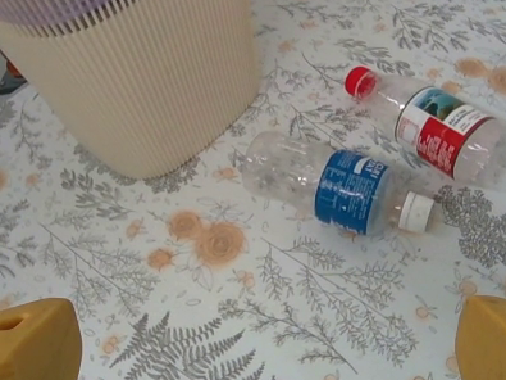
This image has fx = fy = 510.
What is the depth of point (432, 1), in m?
0.628
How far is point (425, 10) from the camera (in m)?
0.619
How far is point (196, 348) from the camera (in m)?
0.402
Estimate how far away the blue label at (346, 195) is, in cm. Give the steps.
Physical size ≈ 6.0 cm
Endpoints: (336, 225), (360, 156)
Size in the image = √((360 - 336)² + (225 - 156)²) = 73 px
Depth = focal length · physical size / size in the image = 510 · 6.0 / 73 = 41.9 cm
